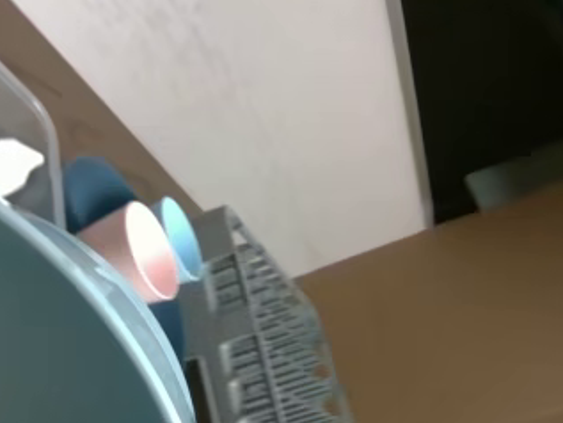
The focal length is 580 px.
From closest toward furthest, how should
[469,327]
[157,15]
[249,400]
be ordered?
[249,400] → [157,15] → [469,327]

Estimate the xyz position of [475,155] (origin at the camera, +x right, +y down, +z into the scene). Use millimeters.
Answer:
(325, -93, 1056)

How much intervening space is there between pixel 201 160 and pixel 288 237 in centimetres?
32.1

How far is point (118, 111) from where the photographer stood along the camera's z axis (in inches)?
28.32

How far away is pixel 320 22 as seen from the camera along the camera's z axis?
2.288ft

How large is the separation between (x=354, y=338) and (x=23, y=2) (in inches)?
34.78

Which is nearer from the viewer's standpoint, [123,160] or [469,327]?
[123,160]

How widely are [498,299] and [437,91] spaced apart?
18.25 inches

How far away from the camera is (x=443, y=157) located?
102.9cm

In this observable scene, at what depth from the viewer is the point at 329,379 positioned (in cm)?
100.8

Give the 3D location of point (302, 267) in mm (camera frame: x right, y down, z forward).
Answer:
(40, 121, 1248)

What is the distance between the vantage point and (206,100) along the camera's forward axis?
0.749m

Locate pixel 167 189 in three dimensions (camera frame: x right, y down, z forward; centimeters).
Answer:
(-16.6, -3.2, 82.3)

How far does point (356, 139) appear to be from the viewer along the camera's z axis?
0.912 meters

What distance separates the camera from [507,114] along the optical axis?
986 millimetres

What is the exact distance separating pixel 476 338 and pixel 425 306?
109 millimetres

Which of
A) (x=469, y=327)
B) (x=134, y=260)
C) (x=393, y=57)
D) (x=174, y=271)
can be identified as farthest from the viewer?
(x=469, y=327)

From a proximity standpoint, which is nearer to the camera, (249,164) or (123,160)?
(123,160)

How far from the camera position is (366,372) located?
1156 mm

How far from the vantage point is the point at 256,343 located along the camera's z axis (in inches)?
23.15

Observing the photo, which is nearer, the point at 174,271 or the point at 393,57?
the point at 174,271

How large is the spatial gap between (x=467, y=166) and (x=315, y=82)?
417mm

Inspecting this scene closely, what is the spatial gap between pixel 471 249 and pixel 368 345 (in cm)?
27.6
